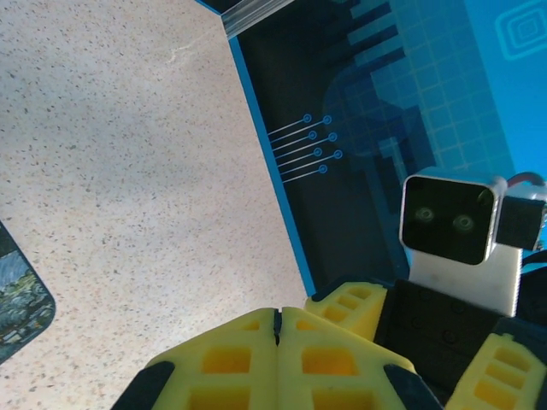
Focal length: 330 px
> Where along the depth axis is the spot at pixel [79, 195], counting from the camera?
about 31.5 cm
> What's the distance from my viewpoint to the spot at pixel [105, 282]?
about 31.4 cm
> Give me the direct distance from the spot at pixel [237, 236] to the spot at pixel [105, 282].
about 23.2 cm
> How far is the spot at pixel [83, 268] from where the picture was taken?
about 30.0 cm
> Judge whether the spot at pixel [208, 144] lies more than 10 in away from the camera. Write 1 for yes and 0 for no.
1
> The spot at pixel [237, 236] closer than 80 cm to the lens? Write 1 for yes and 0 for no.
1
